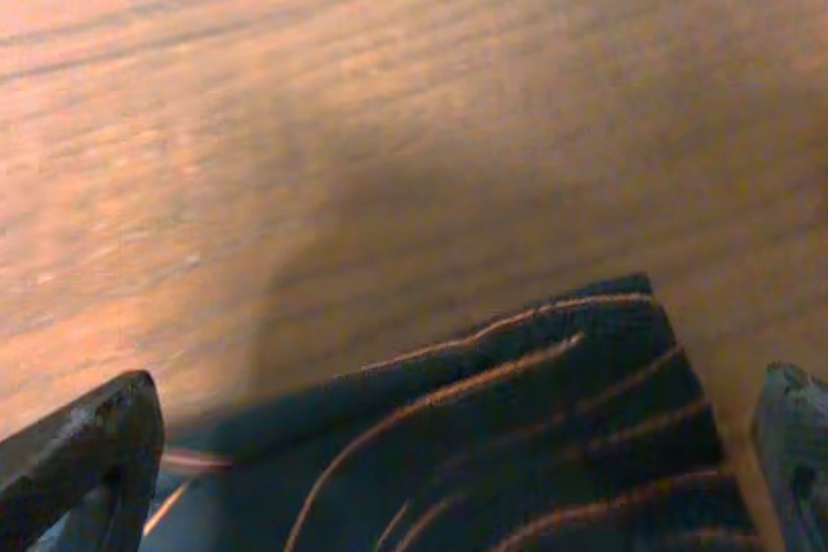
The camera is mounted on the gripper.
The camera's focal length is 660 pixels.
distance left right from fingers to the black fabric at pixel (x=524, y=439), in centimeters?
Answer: 1.2 cm right
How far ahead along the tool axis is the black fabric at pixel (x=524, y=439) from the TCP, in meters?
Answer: 0.011 m
